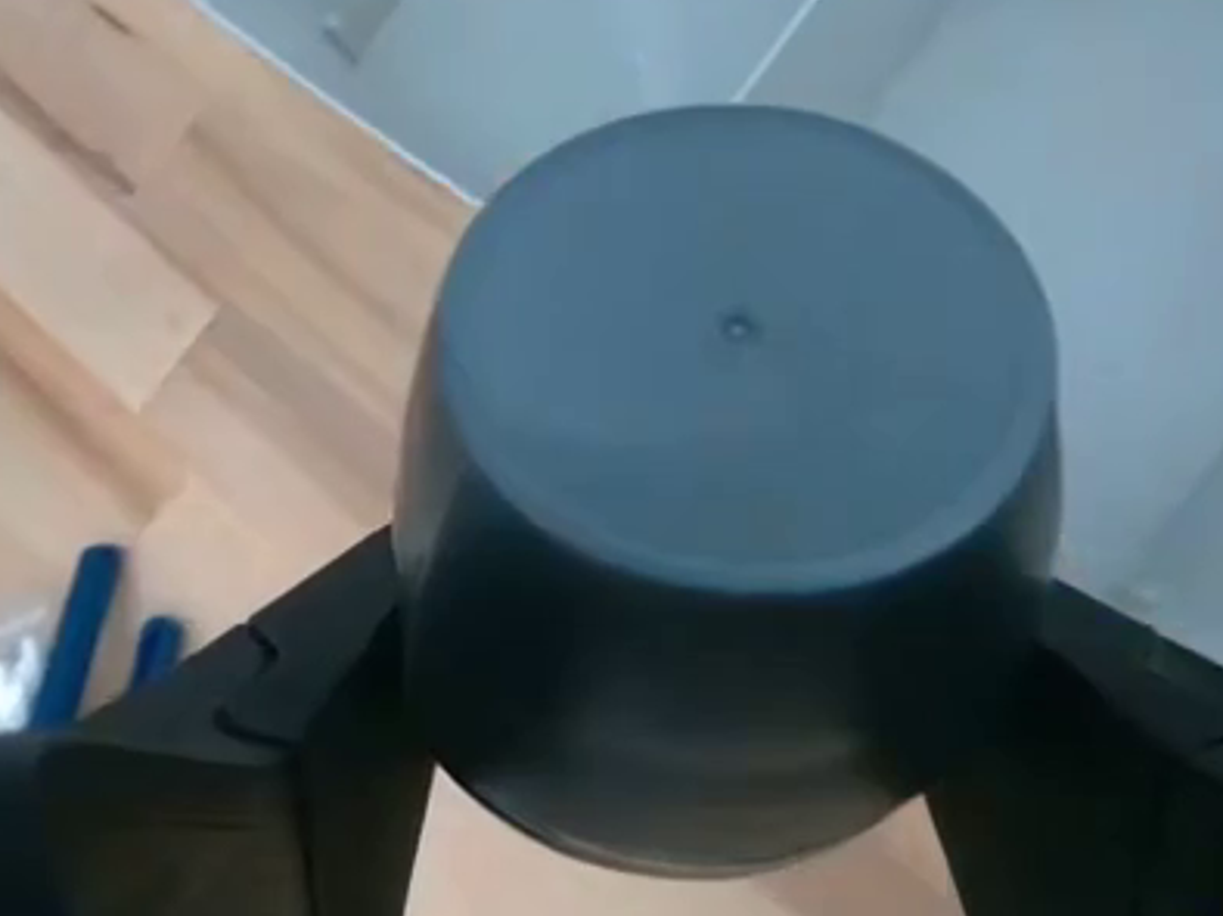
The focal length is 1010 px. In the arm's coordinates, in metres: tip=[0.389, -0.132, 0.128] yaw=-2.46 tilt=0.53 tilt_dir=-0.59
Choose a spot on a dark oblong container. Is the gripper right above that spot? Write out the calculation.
Dark oblong container: at (731, 470)
Where the gripper would land: (687, 526)
Offset right in the picture: about 0.007 m
Offset up in the picture: about 0.005 m
Picture right, in the arm's axes = (cos(yaw), sin(yaw)) = (cos(-2.46), sin(-2.46)) = (-0.777, -0.630)
Picture up, in the arm's axes = (-sin(yaw), cos(yaw)) = (0.630, -0.777)
Move = offset right * picture right + offset up * picture up = 0.007 * (-0.777, -0.630) + 0.005 * (0.630, -0.777) = (-0.002, -0.008) m
New position = tip + move = (0.389, -0.132) + (-0.002, -0.008) = (0.387, -0.140) m
Distance to move = sqrt((-0.002)^2 + (-0.008)^2) = 0.008 m
Lined up (within 0.02 m)? 0.008 < 0.02, so yes
